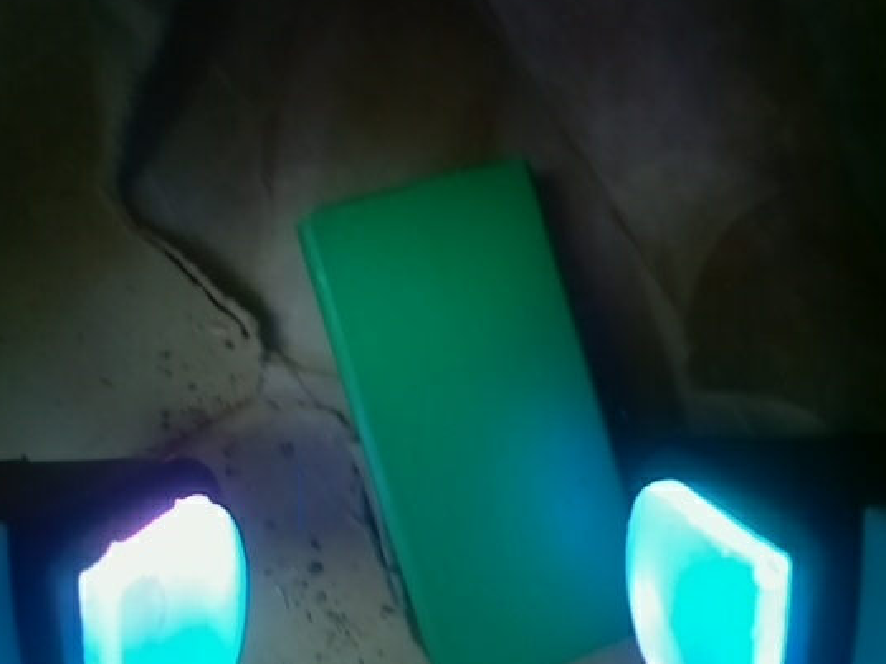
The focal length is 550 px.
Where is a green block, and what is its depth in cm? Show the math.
Pixel: (437, 283)
Edges: (368, 460), (593, 393)
Apparent size = √((593 − 368)² + (460 − 393)²) = 235 px
Actual size ≈ 2.9 cm
Depth = focal length × actual size ÷ apparent size = 550 × 2.9 ÷ 235 = 6.8 cm
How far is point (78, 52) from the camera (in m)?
0.09
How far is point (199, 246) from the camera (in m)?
0.09
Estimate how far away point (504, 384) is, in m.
0.07
